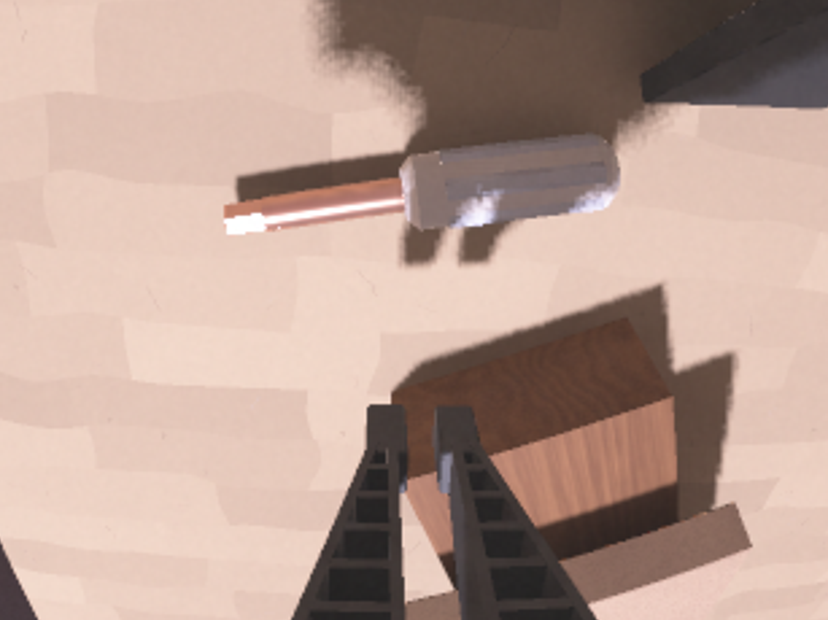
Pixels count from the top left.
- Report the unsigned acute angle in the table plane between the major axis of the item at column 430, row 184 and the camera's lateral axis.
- 6°
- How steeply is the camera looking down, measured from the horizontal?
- 56°
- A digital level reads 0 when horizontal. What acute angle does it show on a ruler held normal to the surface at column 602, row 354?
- 0°
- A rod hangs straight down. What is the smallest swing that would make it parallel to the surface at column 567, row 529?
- 90°
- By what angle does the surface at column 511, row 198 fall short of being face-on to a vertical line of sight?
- 7°
